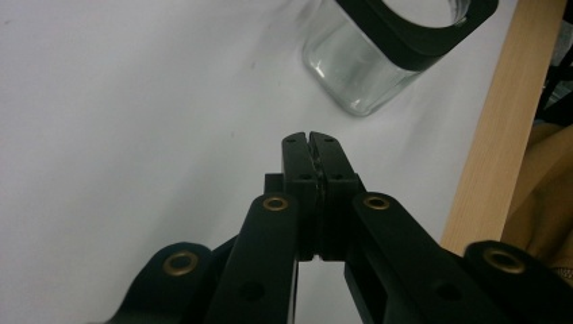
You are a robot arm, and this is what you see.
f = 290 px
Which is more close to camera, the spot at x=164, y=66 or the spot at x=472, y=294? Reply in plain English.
When the spot at x=164, y=66 and the spot at x=472, y=294 are compared by distance to the camera, the closer is the spot at x=472, y=294.
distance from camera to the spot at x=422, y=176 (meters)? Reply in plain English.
The camera sees the spot at x=422, y=176 at a depth of 0.22 m.
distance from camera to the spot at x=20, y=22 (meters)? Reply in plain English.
The camera sees the spot at x=20, y=22 at a depth of 0.18 m.
